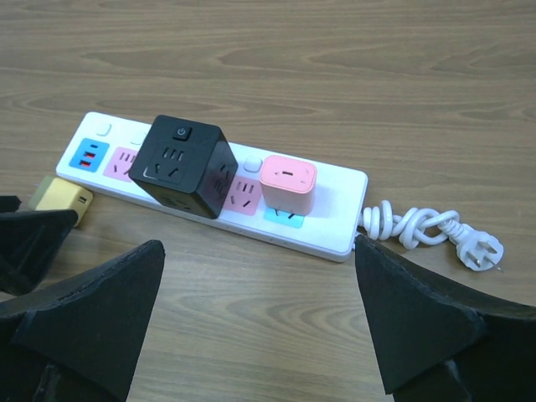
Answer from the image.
- Would at least one of these be false in the camera view: 'the yellow plug at (56, 193) is left of the gripper', 'the gripper is right of the yellow plug at (56, 193)'?
A. no B. yes
- A
- Sweeping a sheet leftward across the whole view, which ends up covered first: the yellow plug at (56, 193) or the black cube adapter?
A. the yellow plug B. the black cube adapter
- B
- Would pushing the pink plug at (287, 177) to the right, as seen from the camera, move it toward the black cube adapter?
A. yes B. no
- B
- In image coordinates where y increases downward, which object has the bigger y value: the black cube adapter or the white power strip?
A. the white power strip B. the black cube adapter
- A
- When handing tools across in bottom-to-top image order, which of the black cube adapter or the white power strip passes over last?
A. the white power strip B. the black cube adapter
- B
